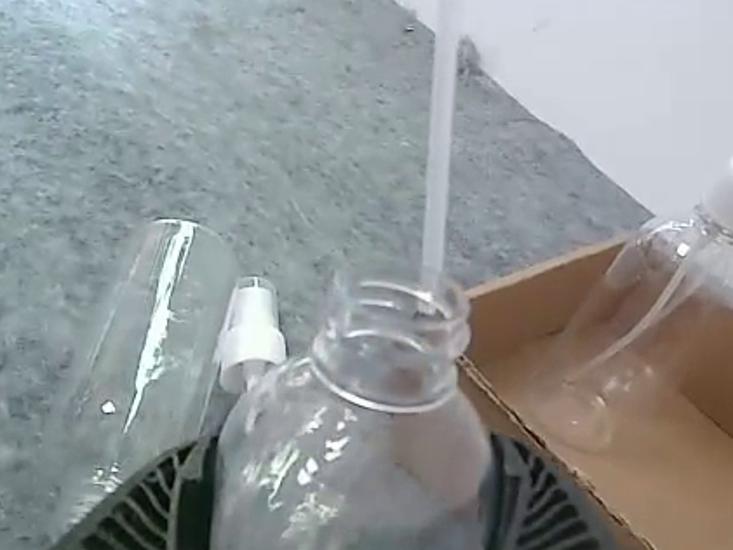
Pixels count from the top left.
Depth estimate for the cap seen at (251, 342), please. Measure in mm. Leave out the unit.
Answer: 273
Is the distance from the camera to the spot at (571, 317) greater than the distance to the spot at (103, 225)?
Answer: Yes
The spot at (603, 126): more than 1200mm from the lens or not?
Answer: No
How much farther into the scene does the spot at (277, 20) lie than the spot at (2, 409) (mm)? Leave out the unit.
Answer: 267
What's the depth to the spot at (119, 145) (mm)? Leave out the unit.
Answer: 337
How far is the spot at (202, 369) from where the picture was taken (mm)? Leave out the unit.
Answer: 267
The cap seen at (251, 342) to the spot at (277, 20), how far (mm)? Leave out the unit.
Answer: 289
